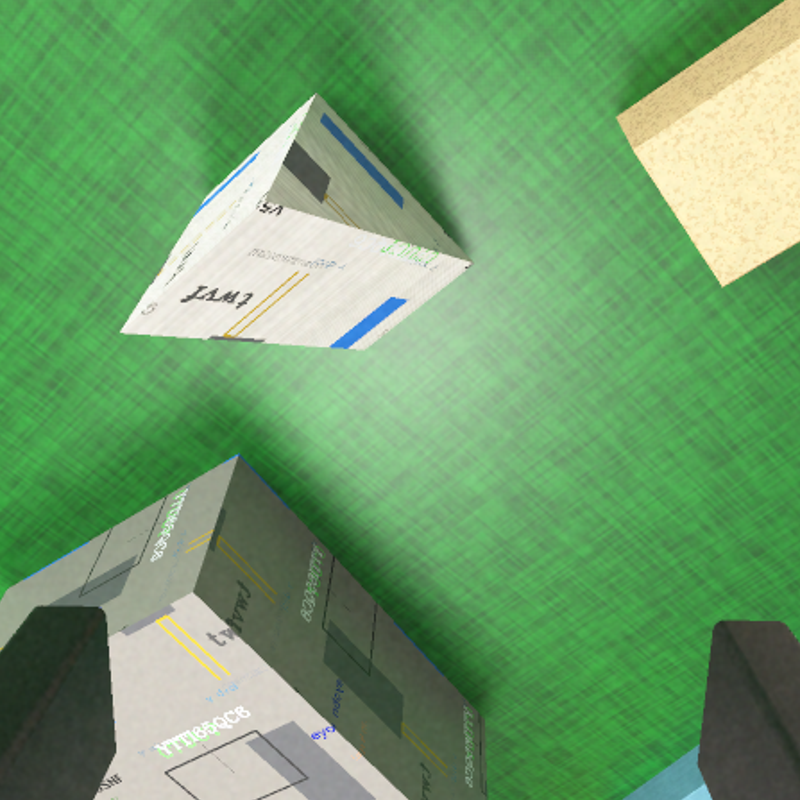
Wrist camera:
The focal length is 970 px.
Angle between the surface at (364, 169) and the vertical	0°
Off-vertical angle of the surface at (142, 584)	0°
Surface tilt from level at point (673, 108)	90°
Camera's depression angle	58°
